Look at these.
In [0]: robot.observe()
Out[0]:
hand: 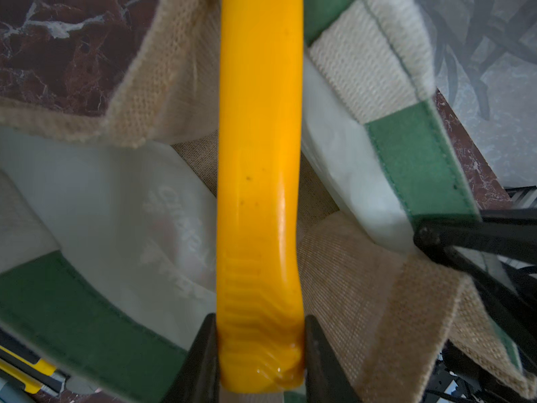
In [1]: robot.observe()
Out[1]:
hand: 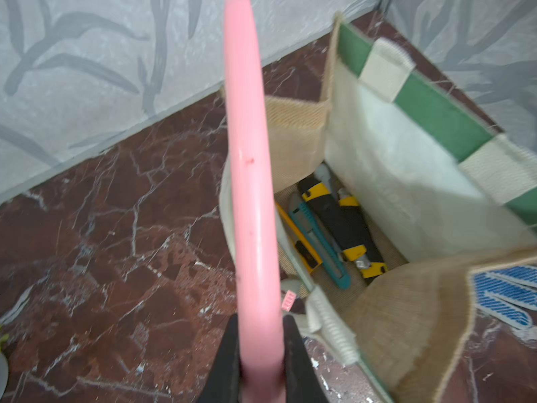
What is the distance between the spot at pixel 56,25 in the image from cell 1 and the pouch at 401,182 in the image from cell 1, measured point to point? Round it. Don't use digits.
Nineteen inches

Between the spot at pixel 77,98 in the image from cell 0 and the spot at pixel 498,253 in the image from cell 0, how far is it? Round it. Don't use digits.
Sixteen inches

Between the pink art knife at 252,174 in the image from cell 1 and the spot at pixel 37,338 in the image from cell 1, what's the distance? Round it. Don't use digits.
Nineteen inches

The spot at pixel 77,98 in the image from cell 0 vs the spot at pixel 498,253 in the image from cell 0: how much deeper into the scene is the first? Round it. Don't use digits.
Seven inches

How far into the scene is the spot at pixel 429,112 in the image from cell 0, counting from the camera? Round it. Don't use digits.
Four inches

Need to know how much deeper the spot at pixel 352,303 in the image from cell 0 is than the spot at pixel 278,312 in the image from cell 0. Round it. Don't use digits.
Two inches

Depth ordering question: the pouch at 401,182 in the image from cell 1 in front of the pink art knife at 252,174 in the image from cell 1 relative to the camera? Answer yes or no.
No

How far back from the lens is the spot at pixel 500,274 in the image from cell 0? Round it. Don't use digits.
Four inches

